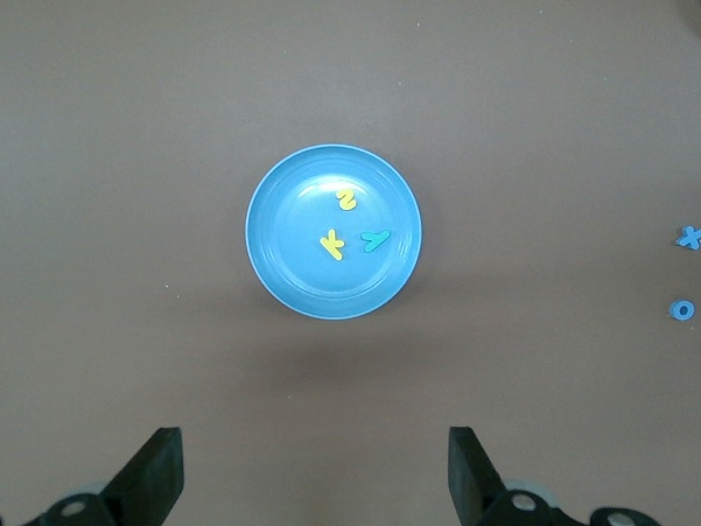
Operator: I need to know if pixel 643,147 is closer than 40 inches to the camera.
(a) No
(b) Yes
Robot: b
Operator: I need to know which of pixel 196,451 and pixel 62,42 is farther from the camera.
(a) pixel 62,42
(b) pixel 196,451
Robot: b
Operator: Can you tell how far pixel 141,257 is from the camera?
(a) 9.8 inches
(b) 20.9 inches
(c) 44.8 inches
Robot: b
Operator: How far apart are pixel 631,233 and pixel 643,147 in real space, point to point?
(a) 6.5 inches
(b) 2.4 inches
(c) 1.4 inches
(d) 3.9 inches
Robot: d
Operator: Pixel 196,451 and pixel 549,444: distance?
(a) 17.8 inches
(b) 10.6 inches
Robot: a
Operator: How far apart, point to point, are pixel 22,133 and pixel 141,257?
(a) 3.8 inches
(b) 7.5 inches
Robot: b
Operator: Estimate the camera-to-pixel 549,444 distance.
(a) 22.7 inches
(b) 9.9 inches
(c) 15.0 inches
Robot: a
